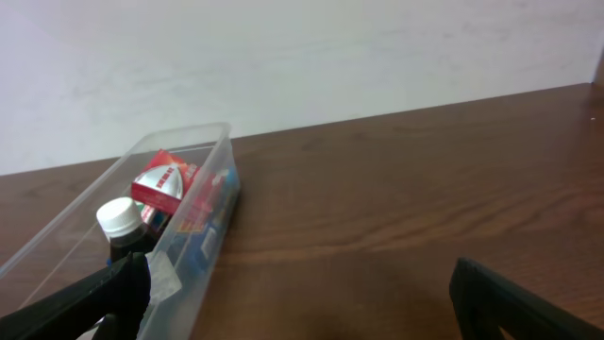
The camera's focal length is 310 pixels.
1. The container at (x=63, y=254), relative to the gripper: left side or right side?
Left
2. Along the gripper's axis, how far is the container ahead of the jaws?
15.2 centimeters
